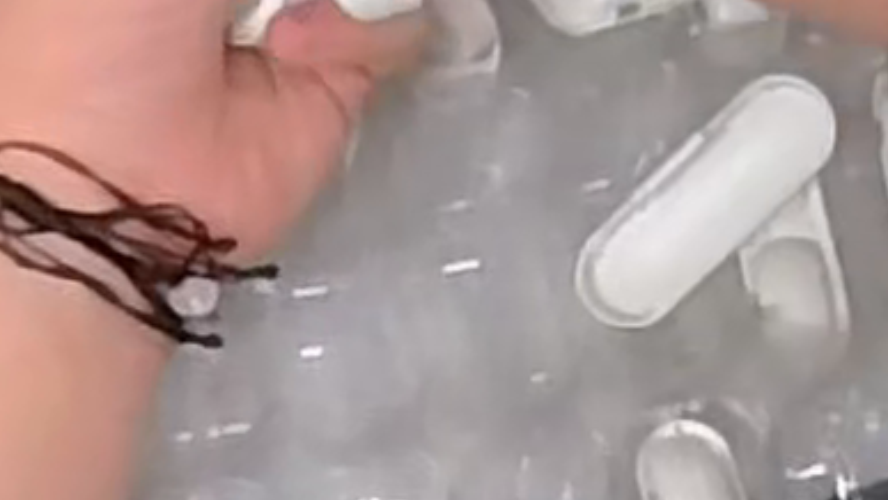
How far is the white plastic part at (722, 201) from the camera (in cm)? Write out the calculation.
Endpoints: (586, 309), (823, 92)
Real size ≈ 6.9 cm
Size in the image = √((823 − 586)² + (309 − 92)²) = 321 px
Focal length ≈ 1820 px
Depth = focal length × real size ÷ size in the image = 1820 × 6.9 ÷ 321 = 39.1 cm
